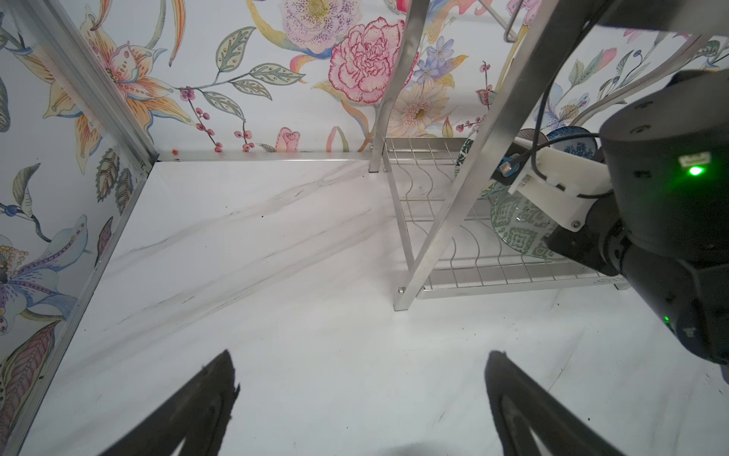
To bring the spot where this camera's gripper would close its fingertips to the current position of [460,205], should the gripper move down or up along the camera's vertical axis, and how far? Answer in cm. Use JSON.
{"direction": "up", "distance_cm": 6.3}

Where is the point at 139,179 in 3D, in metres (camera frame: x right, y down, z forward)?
(-0.442, -0.079, 0.510)

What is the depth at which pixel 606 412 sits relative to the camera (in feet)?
1.064

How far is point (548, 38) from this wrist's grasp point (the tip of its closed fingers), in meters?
0.156

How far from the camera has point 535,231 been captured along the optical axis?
339 mm

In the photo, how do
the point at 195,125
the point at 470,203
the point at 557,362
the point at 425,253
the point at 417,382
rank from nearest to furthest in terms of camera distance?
1. the point at 470,203
2. the point at 425,253
3. the point at 417,382
4. the point at 557,362
5. the point at 195,125

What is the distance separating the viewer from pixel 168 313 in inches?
13.39

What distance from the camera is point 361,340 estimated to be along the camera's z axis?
0.345m

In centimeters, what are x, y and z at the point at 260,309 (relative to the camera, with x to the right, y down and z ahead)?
(-14.0, 11.3, 35.5)

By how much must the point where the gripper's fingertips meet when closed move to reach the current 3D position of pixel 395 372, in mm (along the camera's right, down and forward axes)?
(45, 129, 233)

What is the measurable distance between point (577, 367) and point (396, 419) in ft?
0.861

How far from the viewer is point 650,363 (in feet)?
1.191

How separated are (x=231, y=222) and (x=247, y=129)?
0.194 metres

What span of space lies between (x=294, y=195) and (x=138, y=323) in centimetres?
27.6

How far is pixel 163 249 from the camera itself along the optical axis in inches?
15.31

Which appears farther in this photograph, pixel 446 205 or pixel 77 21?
pixel 77 21

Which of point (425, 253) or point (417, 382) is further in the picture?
point (417, 382)

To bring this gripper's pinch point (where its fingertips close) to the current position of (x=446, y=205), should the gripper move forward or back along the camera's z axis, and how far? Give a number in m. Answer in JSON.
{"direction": "forward", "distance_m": 0.112}

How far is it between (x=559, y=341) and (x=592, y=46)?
0.508 meters

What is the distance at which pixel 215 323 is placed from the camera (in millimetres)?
339

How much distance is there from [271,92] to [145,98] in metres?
0.215

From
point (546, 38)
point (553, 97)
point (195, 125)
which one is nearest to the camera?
point (546, 38)

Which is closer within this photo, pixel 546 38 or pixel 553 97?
pixel 546 38

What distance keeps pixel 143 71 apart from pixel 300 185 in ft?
0.971

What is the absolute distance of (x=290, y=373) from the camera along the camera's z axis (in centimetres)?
31.6

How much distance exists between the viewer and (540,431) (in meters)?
0.067

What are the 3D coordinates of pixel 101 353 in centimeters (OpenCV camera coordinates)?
(-31.3, 14.8, 30.9)
